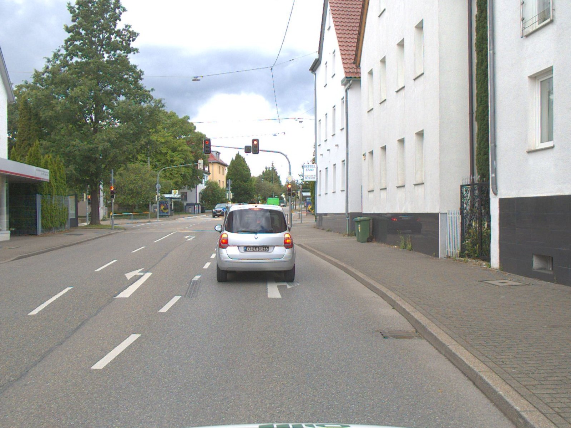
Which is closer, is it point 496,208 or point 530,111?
point 530,111

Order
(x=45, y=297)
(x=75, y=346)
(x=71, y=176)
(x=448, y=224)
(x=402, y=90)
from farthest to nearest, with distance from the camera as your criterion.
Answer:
(x=71, y=176)
(x=402, y=90)
(x=448, y=224)
(x=45, y=297)
(x=75, y=346)

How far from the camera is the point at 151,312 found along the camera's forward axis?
8.51m

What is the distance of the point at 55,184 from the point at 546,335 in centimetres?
3197

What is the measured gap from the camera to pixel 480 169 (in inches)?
603

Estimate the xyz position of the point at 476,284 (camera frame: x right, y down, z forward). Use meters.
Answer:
(3.53, 1.24, 10.70)

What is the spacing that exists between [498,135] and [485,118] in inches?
57.5

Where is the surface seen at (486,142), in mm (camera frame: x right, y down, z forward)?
(4721, -1606, 13600)

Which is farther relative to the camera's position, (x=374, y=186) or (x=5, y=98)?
(x=5, y=98)

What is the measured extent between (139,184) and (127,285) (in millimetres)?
58276

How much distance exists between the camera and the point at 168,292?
10.5m

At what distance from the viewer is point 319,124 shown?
3596 centimetres

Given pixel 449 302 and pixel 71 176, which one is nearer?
pixel 449 302

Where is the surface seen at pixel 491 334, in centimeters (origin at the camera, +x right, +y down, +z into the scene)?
(234, 130, 659)

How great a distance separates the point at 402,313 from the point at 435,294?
1.33 m

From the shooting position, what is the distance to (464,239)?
15.0 metres

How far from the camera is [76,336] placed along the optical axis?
6.85 m

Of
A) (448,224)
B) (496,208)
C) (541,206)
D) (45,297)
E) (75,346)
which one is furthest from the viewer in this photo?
(448,224)

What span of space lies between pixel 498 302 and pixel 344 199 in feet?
65.9

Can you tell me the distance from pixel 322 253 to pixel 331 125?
15.1 meters

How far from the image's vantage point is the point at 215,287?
11328 millimetres

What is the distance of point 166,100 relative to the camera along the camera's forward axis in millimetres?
45004

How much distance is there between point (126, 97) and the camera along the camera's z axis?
45.9 metres
